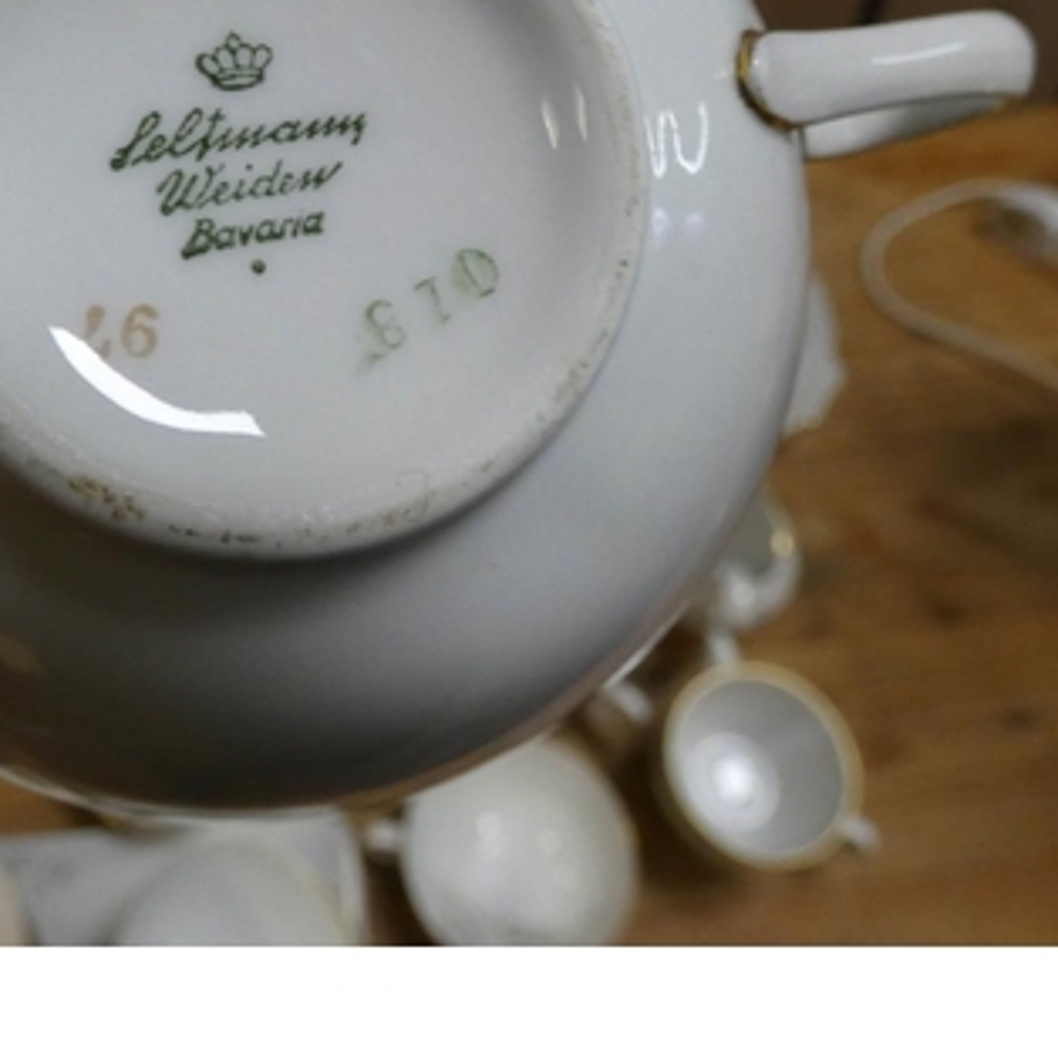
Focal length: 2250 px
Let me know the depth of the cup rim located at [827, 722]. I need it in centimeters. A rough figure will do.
94 cm, roughly.
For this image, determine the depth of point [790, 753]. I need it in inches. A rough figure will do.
About 38 in from the camera.
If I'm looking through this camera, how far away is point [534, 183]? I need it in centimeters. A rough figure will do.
Its depth is about 63 cm.
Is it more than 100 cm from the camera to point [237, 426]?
no
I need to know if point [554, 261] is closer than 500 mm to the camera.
no
